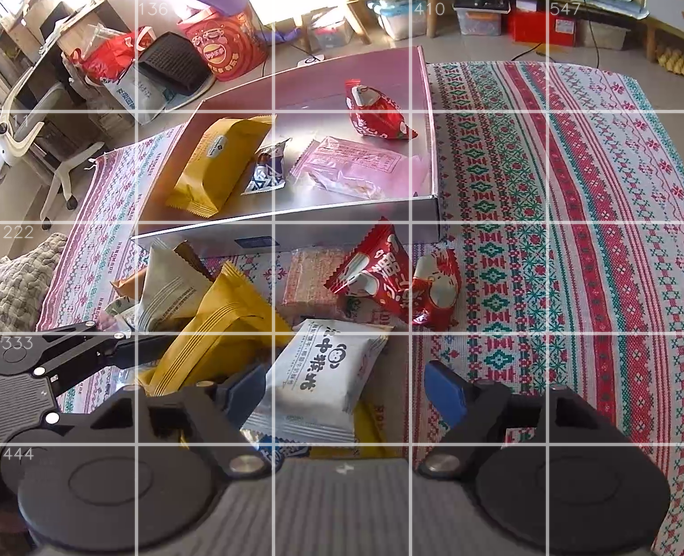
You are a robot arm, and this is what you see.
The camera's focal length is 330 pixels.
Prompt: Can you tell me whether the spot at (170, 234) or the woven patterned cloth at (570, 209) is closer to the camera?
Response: woven patterned cloth at (570, 209)

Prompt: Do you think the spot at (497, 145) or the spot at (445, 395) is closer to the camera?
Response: spot at (445, 395)

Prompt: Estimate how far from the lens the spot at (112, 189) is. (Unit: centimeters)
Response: 39.9

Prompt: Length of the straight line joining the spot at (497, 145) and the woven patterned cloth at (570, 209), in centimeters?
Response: 7.8

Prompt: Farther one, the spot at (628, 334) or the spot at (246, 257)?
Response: spot at (246, 257)

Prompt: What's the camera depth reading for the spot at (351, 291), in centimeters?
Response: 18.7

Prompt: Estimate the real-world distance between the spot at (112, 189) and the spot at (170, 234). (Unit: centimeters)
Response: 28.9

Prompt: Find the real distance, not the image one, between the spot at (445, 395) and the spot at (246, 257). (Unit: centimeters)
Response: 19.1

